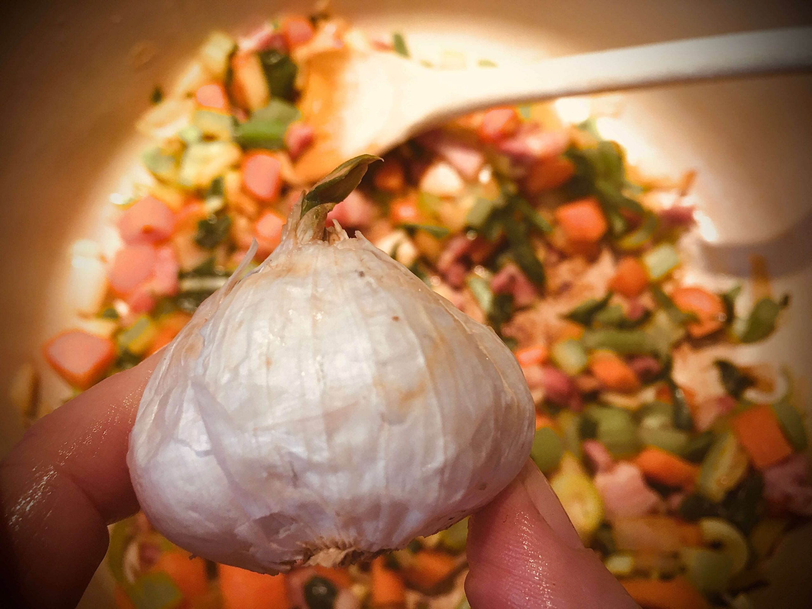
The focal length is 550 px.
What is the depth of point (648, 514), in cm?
11.4
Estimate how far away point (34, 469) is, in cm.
8.3
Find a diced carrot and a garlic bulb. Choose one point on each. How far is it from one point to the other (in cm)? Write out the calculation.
Diced carrot: at (80, 356), depth ≈ 11.9 cm
Garlic bulb: at (325, 406), depth ≈ 5.9 cm
Gap in the image plane ≈ 6.2 cm
Depth gap = 11.9 − 5.9 = 6.0 cm
Straight-line distance = √(gap in the image plane² + depth gap²) = √(6.2² + 6.0²) = 8.6 cm
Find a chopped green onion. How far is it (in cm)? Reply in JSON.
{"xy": [267, 126], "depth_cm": 13.3}
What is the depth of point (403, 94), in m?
0.133
